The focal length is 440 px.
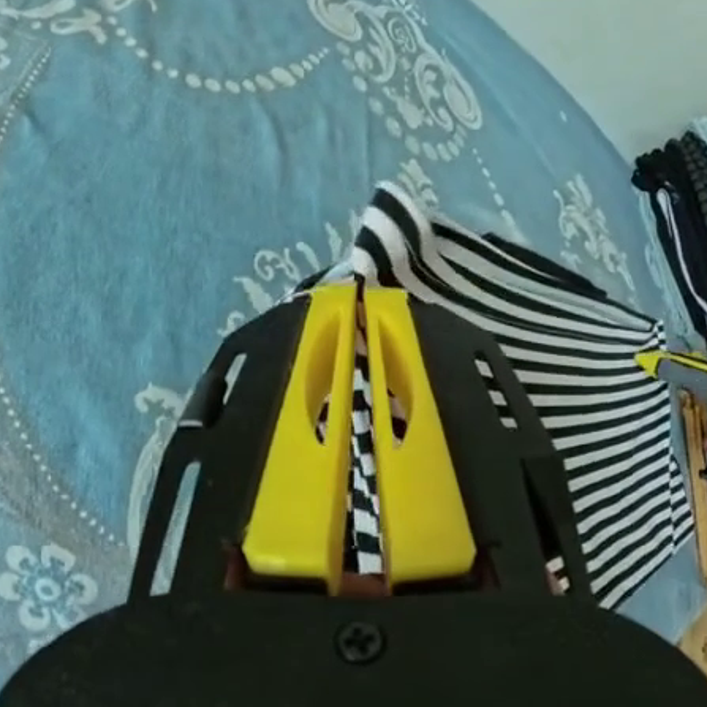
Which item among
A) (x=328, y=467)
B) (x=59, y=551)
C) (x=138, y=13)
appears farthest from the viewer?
(x=138, y=13)

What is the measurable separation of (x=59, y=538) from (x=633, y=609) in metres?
0.56

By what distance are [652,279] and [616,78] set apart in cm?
44.0

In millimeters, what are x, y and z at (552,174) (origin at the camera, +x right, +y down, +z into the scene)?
(292, -256, 577)

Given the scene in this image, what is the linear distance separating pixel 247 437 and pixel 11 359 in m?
0.15

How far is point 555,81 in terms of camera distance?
744mm

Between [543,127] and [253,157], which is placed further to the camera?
[543,127]

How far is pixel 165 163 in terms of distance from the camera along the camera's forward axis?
230 mm

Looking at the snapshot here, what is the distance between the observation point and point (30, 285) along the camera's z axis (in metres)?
0.17

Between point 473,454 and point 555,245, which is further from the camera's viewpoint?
point 555,245

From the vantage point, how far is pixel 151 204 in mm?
219

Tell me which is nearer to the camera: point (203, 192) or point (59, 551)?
point (59, 551)

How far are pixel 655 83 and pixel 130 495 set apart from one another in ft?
3.70

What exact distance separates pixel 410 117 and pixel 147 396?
0.35 meters

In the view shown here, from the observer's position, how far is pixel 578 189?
2.056ft

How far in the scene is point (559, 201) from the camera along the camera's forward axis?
0.56m

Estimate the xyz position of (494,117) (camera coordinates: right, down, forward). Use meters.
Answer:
(0.184, -0.304, 0.510)

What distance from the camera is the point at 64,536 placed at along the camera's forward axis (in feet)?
0.52

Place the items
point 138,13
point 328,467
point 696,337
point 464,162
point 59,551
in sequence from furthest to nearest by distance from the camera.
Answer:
point 696,337
point 464,162
point 138,13
point 59,551
point 328,467

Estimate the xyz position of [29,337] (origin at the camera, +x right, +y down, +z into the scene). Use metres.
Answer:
(-0.144, -0.004, 0.168)

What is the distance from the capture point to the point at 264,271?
0.834 feet

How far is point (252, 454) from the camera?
0.08 metres

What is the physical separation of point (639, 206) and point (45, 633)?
1.18 meters
